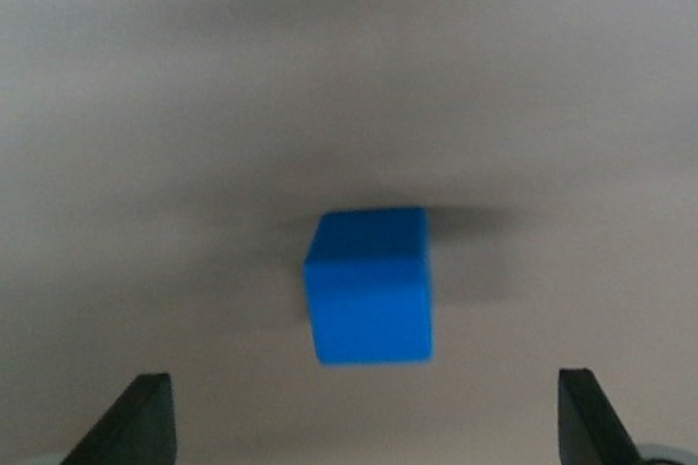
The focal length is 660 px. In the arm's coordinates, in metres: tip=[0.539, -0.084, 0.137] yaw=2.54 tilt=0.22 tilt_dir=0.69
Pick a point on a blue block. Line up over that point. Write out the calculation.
Blue block: at (365, 266)
Going straight down, the gripper lands at: (401, 172)
Offset right in the image ≈ -0.012 m
Offset up in the image ≈ -0.023 m
Image right, in the arm's axes = (cos(yaw), sin(yaw)) = (cos(2.54), sin(2.54)) = (-0.824, 0.566)
Image up, in the arm's axes = (-sin(yaw), cos(yaw)) = (-0.566, -0.824)
Move = offset right × image right + offset up × image up = -0.012 × (-0.824, 0.566) + (-0.023) × (-0.566, -0.824) = (0.023, 0.012) m
New position = tip + move = (0.539, -0.084) + (0.023, 0.012) = (0.562, -0.072) m
Distance to move = √(0.023² + 0.012²) = 0.026 m
Already lined up (within 0.02 m)? 0.026 ≥ 0.02, so no
